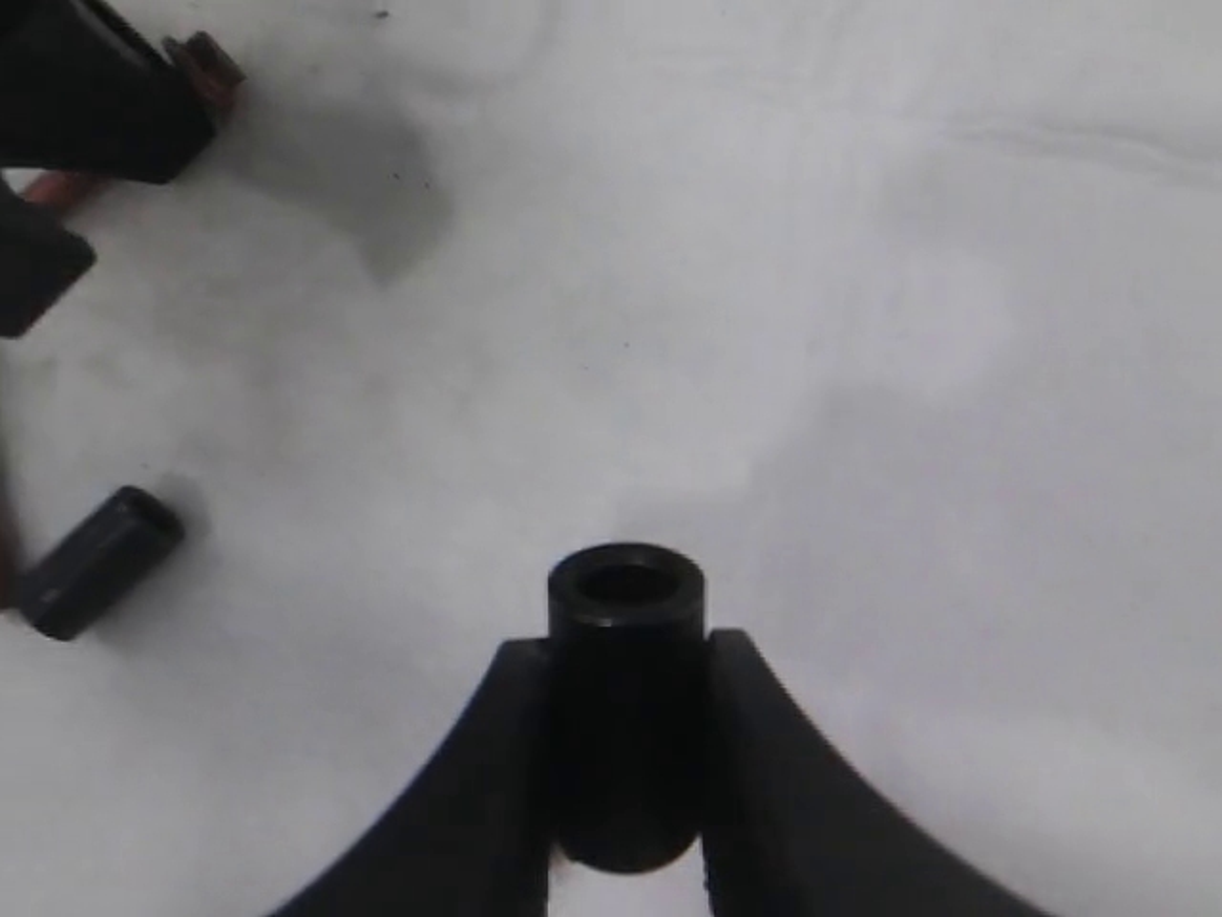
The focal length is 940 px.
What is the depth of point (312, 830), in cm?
21.5
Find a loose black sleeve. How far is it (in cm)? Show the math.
Location: (98, 560)
Endpoints: (71, 534), (125, 593)
Apparent size = √((125 − 71)² + (593 − 534)²) = 80 px
Real size ≈ 1.8 cm
Distance = focal length × real size / apparent size = 940 × 1.8 / 80 = 21.1 cm
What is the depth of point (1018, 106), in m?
0.223
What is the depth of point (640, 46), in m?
0.226
